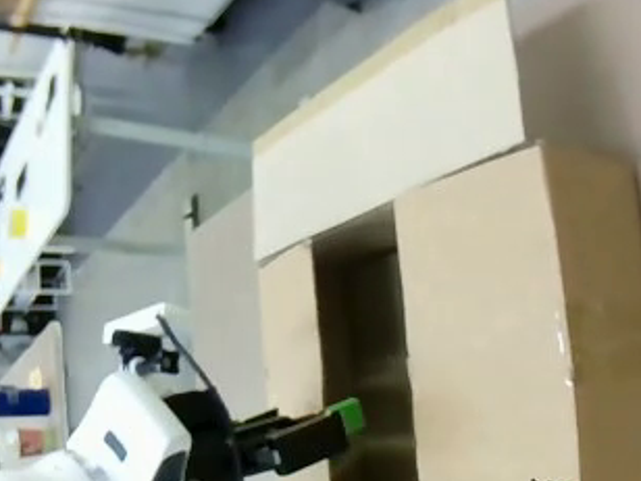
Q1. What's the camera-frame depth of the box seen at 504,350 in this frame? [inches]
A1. approx. 16.9 inches

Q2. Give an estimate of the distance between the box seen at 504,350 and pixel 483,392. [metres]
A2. approx. 0.030 metres

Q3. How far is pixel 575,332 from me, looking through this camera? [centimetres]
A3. approx. 40.0 centimetres

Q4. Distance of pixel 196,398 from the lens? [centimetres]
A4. approx. 41.7 centimetres

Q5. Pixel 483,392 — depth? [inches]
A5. approx. 17.3 inches

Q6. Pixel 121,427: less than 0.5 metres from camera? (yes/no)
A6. yes

